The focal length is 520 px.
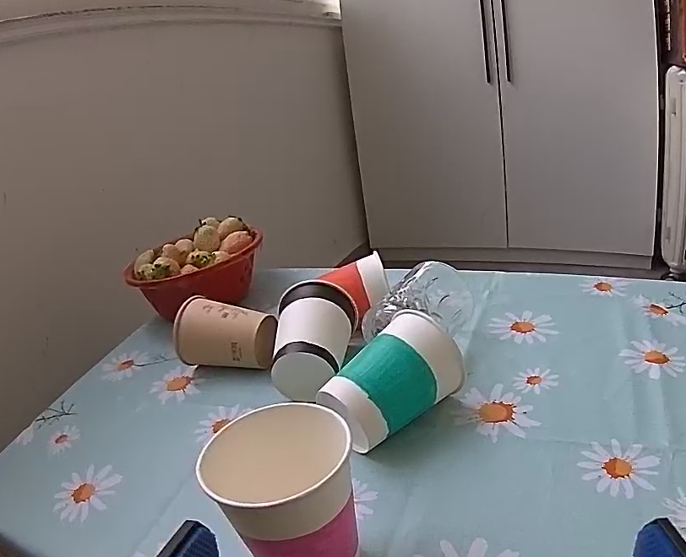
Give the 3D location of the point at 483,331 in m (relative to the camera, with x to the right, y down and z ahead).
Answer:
(0.133, 0.049, 0.480)

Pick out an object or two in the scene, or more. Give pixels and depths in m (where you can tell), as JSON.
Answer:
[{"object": "black-banded white cup", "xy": [311, 339], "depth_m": 0.409}, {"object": "clear glass", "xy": [429, 297]}, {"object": "red cup", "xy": [357, 280], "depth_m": 0.496}, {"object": "kraft cup", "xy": [226, 332], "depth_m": 0.468}, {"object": "green-banded cup", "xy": [400, 381], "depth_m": 0.338}, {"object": "pink-banded paper cup", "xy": [294, 504], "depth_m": 0.201}]

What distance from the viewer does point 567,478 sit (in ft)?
0.94

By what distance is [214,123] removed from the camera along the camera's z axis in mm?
1173

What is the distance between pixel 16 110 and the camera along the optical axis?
693 millimetres

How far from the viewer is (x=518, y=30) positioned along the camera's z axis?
142.2 centimetres

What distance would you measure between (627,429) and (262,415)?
250 mm

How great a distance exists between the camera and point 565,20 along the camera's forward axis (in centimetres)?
134.9

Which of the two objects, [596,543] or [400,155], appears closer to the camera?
[596,543]

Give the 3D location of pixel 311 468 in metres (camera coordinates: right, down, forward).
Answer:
(-0.017, 0.092, 0.241)

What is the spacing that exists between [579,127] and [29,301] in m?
1.52

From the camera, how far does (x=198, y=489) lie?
34.2 cm

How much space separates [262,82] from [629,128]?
3.557 ft

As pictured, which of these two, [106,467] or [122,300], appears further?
[122,300]

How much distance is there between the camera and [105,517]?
32.7 centimetres

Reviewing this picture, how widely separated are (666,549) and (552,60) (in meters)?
1.63

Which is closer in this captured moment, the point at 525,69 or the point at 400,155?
the point at 525,69

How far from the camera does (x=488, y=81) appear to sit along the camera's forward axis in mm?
1527
